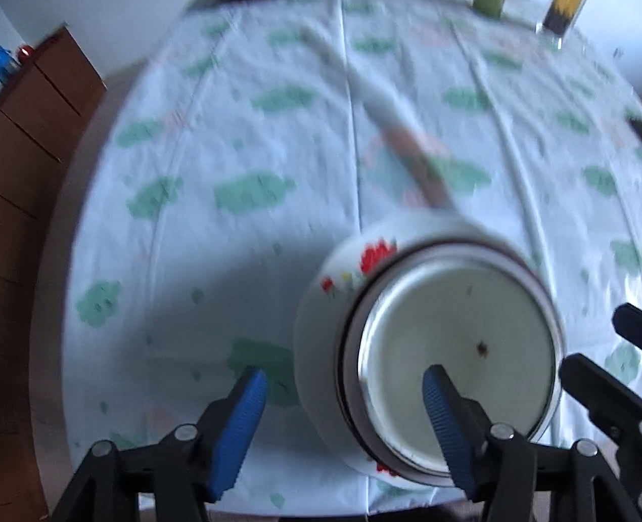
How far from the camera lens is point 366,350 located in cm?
12.6

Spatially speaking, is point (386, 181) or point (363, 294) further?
point (386, 181)

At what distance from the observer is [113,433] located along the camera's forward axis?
0.661 feet

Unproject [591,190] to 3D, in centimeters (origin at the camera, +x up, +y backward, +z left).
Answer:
(9.0, -24.3, -30.0)

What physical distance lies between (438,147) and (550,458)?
0.880 feet

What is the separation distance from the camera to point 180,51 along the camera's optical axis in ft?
1.239

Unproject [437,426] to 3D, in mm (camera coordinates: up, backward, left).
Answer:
(-56, -89, -39)

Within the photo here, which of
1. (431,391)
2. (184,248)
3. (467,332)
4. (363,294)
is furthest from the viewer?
(184,248)

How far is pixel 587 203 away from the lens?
0.238 m

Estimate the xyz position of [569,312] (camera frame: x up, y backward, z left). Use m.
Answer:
(-0.039, -0.204, -0.218)

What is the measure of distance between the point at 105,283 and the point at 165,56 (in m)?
0.383

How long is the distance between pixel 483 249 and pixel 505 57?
0.394 m

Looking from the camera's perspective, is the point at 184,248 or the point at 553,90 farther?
the point at 553,90

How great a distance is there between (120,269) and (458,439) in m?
0.298

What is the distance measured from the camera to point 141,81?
1.182ft

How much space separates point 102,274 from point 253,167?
0.183 m

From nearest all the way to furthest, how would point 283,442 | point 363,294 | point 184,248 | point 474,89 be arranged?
point 363,294 < point 283,442 < point 184,248 < point 474,89

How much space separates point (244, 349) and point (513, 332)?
183mm

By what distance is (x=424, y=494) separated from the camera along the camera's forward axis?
0.559 feet

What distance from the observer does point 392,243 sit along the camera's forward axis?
19.6cm

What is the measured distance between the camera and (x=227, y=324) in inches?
8.92

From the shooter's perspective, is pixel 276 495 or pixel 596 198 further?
pixel 596 198

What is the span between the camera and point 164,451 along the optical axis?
0.064 m
